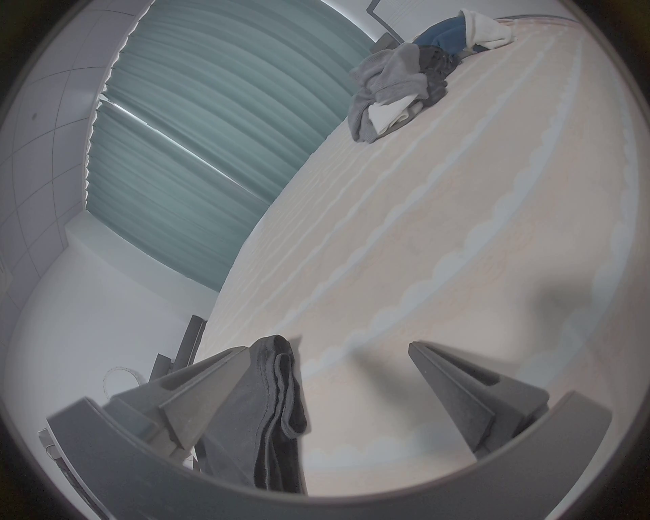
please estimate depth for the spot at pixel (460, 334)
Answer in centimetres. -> 7.3 centimetres.
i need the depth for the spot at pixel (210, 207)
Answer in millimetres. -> 1563 millimetres.
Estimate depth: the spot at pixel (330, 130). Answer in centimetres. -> 125.4 centimetres.
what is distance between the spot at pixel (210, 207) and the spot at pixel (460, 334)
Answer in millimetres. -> 2022 millimetres.
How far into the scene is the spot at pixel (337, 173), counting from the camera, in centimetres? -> 37.3 centimetres.
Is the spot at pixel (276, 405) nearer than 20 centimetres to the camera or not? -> Yes.
